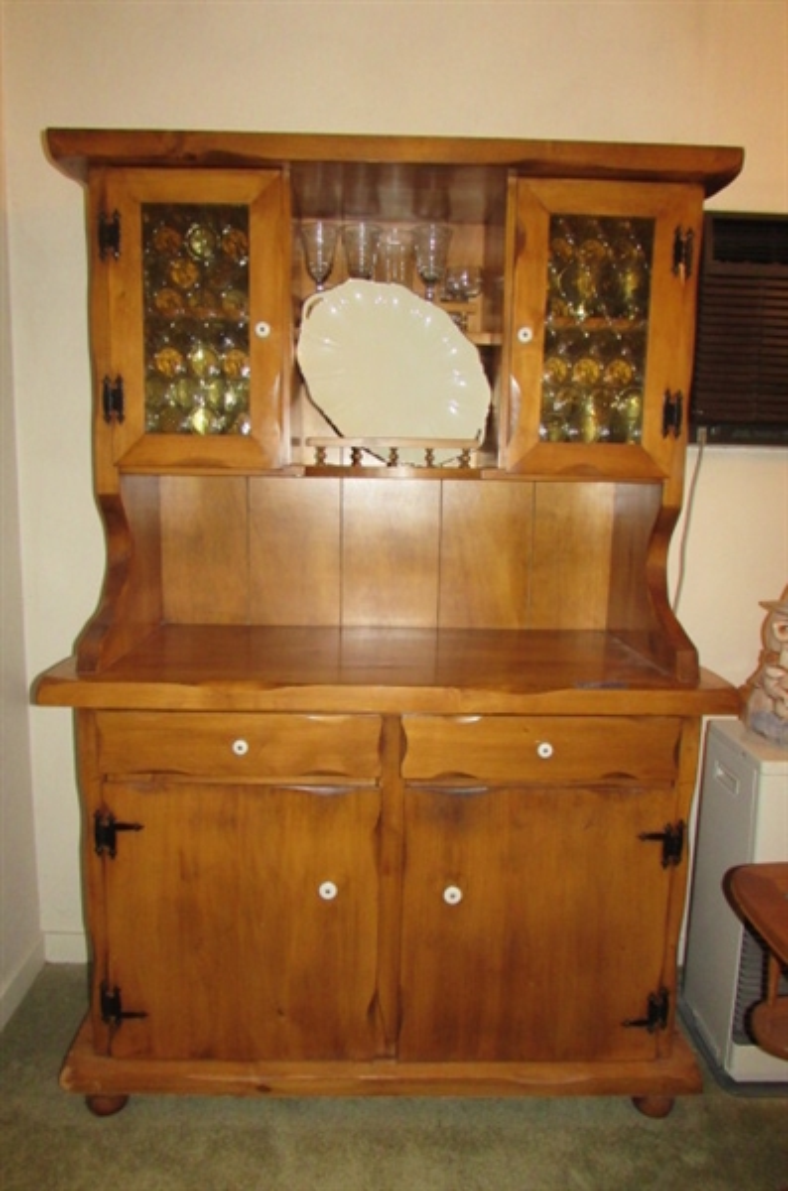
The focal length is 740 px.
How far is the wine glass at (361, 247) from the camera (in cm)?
151.6
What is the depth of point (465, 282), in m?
1.597
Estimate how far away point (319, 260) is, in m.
1.525
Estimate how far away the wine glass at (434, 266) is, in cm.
152.1
